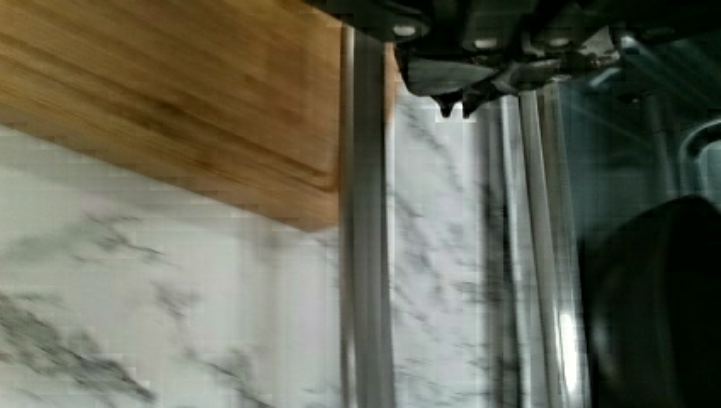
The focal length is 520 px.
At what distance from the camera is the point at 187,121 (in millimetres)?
212

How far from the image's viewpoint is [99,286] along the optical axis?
19.7 cm

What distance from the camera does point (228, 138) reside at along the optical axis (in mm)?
222

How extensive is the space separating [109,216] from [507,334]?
0.785 ft

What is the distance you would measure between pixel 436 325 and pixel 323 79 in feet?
0.498

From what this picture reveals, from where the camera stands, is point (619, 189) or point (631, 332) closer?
point (631, 332)

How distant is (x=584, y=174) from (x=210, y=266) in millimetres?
271

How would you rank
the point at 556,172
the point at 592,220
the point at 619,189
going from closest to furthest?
the point at 556,172, the point at 592,220, the point at 619,189

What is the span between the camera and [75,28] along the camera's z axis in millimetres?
192

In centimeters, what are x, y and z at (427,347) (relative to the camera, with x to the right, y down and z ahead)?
(3.3, 8.4, 29.5)

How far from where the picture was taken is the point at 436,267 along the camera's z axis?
312mm

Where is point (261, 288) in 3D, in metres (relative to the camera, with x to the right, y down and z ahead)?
(-0.049, 0.041, 0.238)

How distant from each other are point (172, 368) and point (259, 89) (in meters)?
0.123

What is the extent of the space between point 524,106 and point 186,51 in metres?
0.219

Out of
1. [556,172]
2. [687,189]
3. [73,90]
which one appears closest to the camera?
[73,90]

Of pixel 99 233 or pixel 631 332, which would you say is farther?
pixel 631 332

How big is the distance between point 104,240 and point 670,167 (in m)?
0.455

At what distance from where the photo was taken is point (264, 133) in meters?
0.233

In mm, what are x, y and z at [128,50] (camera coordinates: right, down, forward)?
(-92, -57, 202)

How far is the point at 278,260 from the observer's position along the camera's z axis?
0.808 feet

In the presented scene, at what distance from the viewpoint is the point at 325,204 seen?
0.808 feet

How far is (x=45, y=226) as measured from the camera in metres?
0.190

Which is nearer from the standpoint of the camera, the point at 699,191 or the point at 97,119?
the point at 97,119
